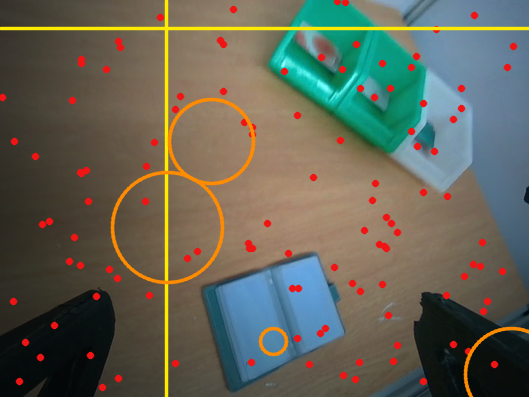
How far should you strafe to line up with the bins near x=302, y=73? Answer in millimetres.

Right by 50 mm.

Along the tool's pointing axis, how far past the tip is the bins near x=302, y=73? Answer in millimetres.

426 mm.

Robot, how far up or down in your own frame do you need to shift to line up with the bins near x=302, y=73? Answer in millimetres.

Up by 28 mm.

